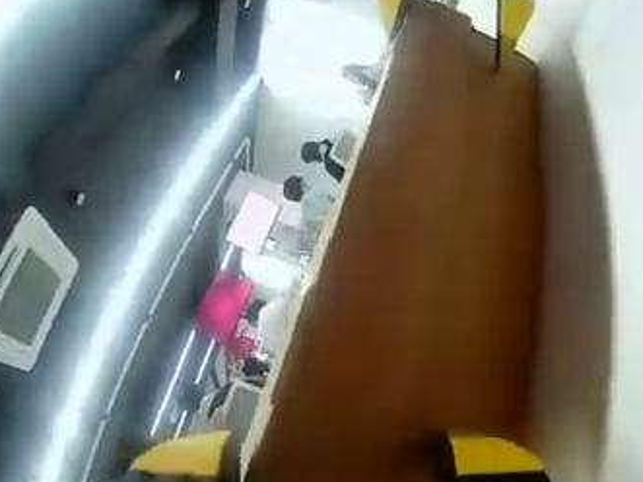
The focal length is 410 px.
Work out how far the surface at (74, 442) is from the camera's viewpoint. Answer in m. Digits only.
3.48
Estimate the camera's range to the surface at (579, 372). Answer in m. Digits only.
0.13
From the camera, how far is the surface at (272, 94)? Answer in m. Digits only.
5.61
